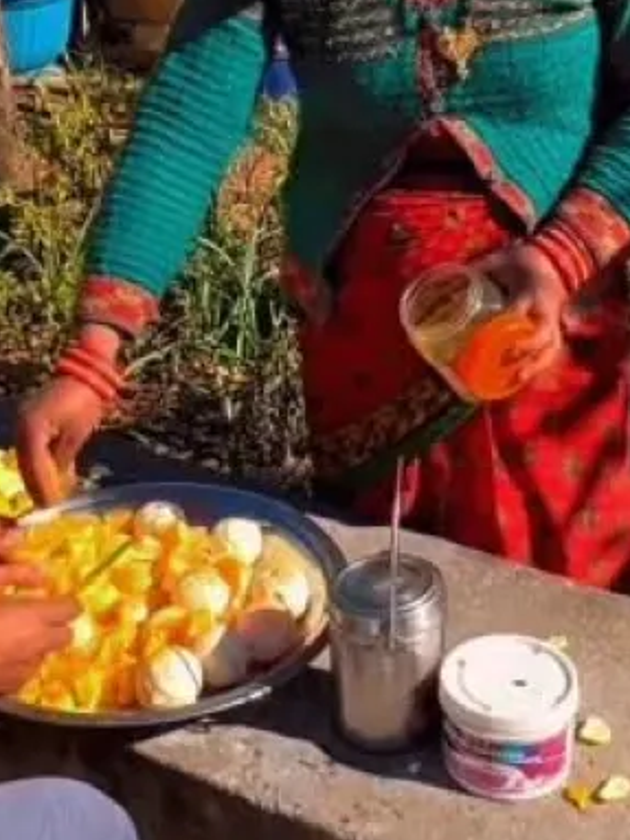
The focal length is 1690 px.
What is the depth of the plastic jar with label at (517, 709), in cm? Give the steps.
Opposite edges: (508, 634), (508, 803)
Physical size ≈ 19.6 cm
Size in pixels = 803 - 634 = 169 px
Depth = focal length × physical size / size in pixels = 1690 × 19.6 / 169 = 196.0 cm
